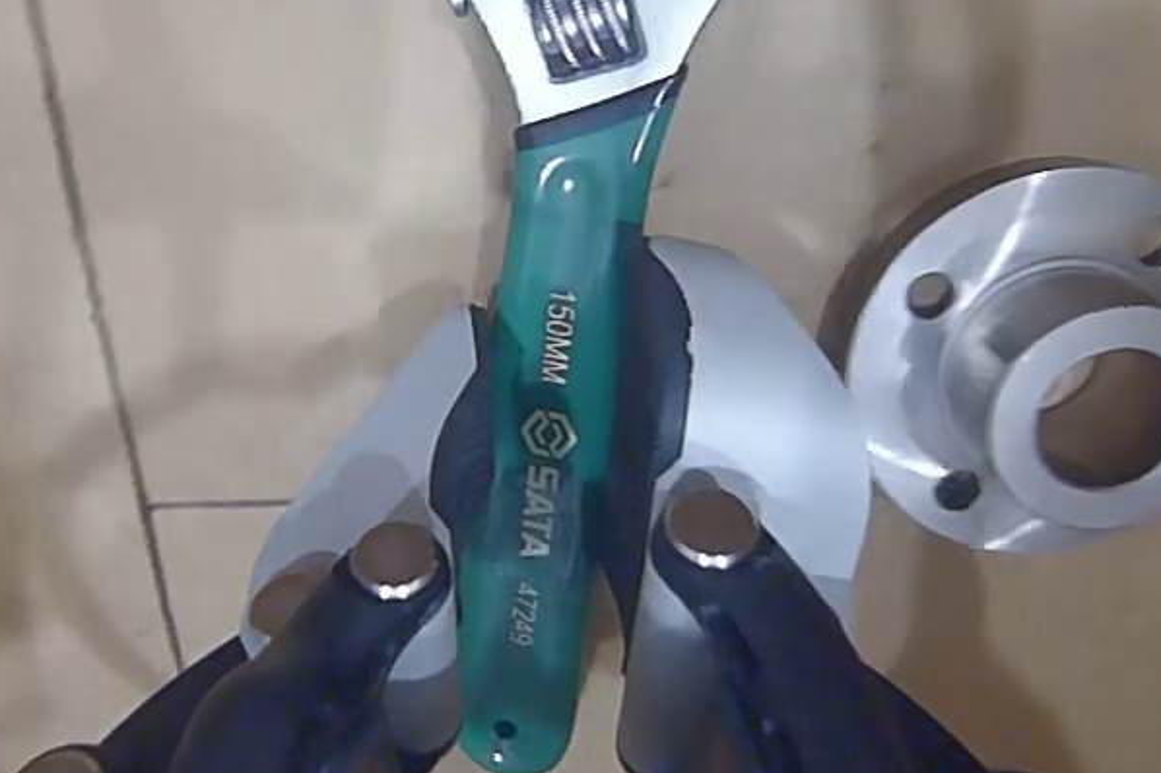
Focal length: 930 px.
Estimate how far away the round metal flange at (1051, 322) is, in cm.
11.5
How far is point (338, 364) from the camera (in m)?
0.142
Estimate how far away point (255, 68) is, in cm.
12.8
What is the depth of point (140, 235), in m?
0.138
